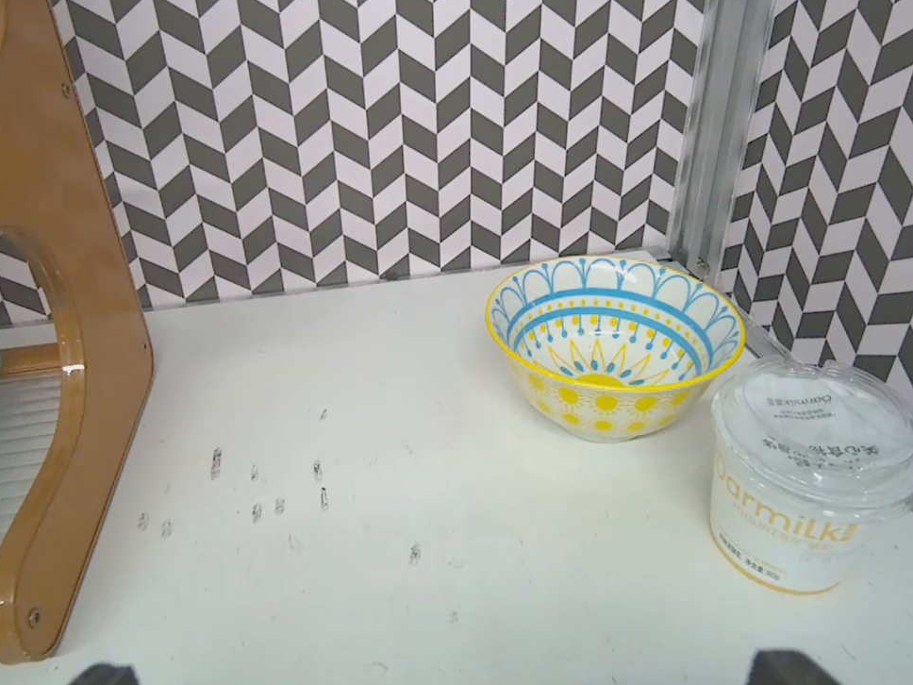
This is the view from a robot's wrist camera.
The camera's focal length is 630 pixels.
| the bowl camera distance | 363 millimetres. |
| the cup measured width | 87 millimetres. |
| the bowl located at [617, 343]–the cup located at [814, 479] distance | 146 millimetres. |
